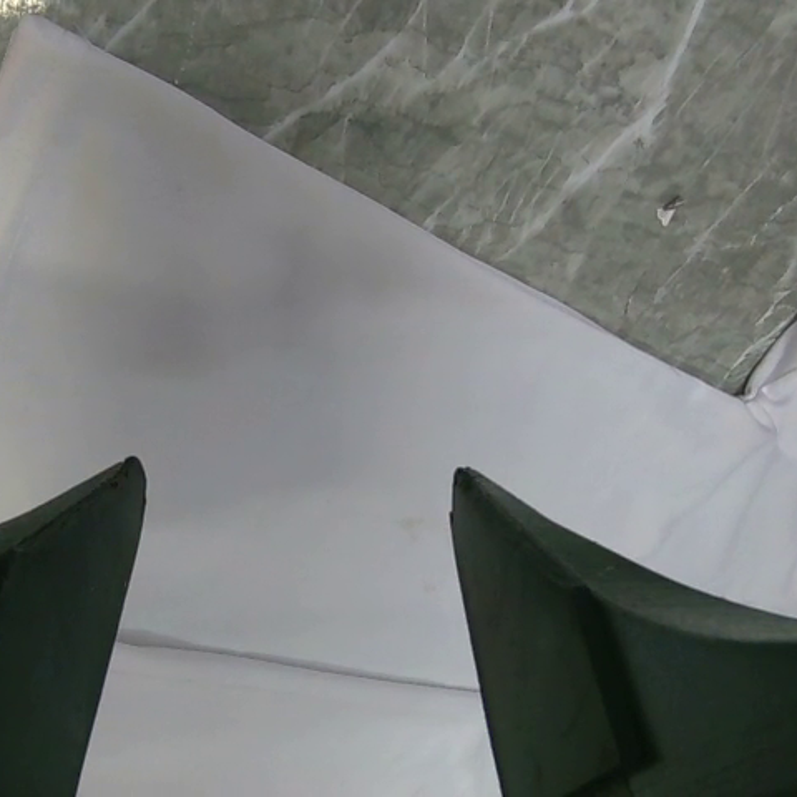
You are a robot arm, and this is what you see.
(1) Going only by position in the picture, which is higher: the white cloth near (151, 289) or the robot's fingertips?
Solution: The white cloth near (151, 289)
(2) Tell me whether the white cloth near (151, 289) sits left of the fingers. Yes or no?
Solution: Yes
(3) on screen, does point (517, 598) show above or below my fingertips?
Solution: Below
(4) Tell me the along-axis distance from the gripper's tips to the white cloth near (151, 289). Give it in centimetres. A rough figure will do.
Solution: 8 centimetres
